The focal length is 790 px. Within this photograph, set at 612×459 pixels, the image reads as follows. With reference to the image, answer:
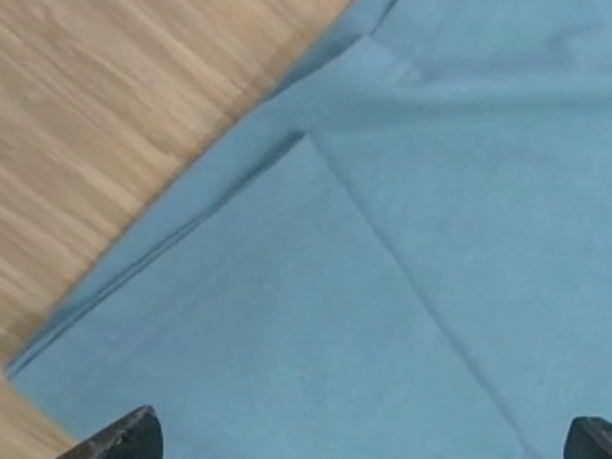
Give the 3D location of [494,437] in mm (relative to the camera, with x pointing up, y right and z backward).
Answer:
(-98, 88, -356)

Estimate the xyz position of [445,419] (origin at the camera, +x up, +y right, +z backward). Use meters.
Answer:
(-0.087, 0.064, -0.351)

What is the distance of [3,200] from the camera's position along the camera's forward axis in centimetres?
31.4

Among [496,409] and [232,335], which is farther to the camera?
[496,409]

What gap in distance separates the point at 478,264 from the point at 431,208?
0.03 m

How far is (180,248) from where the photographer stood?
1.077ft

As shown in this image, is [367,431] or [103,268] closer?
[103,268]

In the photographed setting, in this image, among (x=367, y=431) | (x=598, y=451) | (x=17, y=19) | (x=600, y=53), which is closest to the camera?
(x=598, y=451)

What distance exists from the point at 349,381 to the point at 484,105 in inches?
5.52

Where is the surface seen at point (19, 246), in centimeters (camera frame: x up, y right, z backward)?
(-0.8, -10.8, -31.4)

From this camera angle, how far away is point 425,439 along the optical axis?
1.141 ft

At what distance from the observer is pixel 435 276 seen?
35.5 centimetres

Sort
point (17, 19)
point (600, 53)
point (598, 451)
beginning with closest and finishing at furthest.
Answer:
point (598, 451) → point (17, 19) → point (600, 53)

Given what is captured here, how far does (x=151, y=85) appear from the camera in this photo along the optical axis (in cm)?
33.1

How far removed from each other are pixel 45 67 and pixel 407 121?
0.15 meters

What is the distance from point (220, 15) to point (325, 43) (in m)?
0.04

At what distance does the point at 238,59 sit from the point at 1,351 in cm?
14.9

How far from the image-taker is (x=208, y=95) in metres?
0.34

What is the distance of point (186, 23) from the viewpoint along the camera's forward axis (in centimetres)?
33.6

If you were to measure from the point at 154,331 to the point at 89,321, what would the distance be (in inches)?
0.98

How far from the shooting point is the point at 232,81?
33.9cm

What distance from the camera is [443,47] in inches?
14.28
